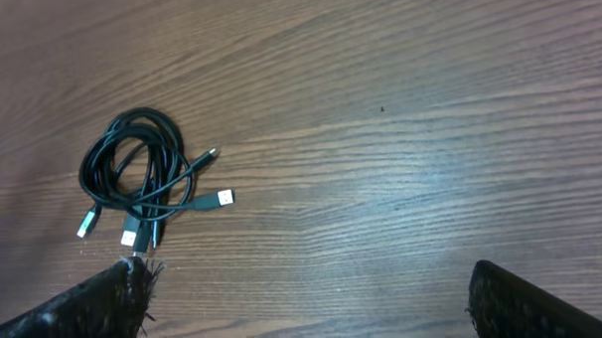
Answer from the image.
required lateral move for the coil seen at (170,157): left
the coil seen at (170,157) depth estimate: 335 millimetres
